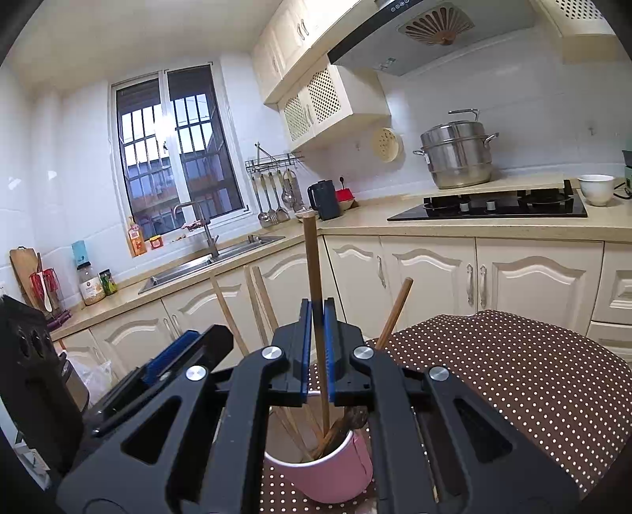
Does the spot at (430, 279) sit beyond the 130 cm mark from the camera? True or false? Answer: false
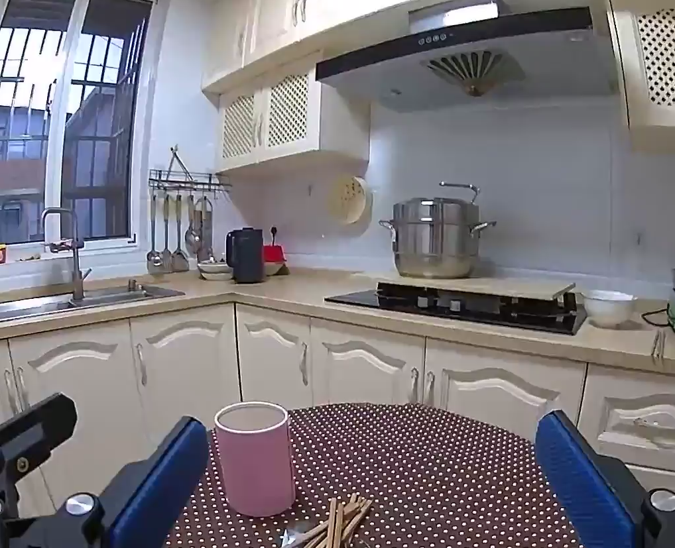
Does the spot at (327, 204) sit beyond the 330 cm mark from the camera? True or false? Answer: false
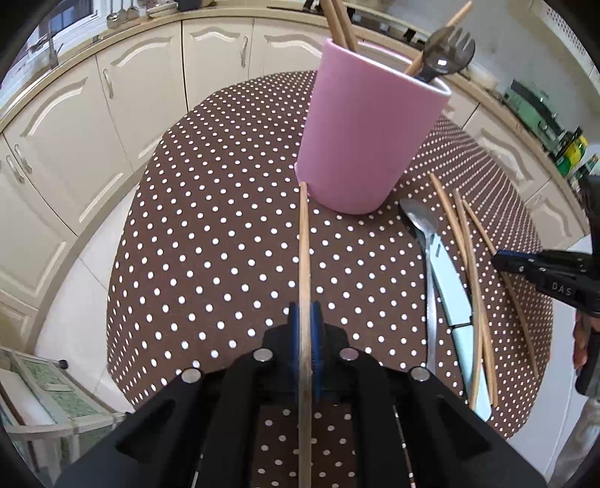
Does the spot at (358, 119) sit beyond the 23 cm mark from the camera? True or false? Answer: false
